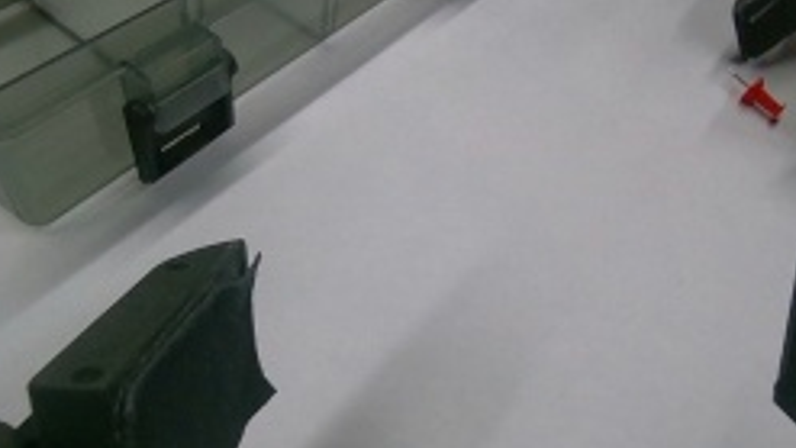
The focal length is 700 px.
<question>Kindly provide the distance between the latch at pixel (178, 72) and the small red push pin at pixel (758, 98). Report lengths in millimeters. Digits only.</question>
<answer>180</answer>
